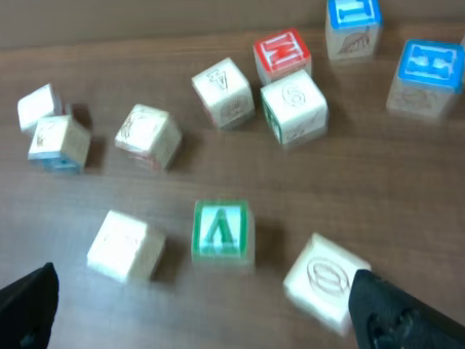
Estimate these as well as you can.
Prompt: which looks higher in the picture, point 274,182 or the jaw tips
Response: Point 274,182

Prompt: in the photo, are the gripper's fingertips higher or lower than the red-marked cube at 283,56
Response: Lower

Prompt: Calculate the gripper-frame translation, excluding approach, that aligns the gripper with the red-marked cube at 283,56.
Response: 5 cm right, 4 cm up

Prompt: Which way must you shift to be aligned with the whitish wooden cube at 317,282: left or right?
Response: Right

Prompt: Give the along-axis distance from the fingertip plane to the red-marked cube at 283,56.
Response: About 15 cm

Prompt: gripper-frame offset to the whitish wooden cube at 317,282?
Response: 5 cm right, 5 cm down, 5 cm forward

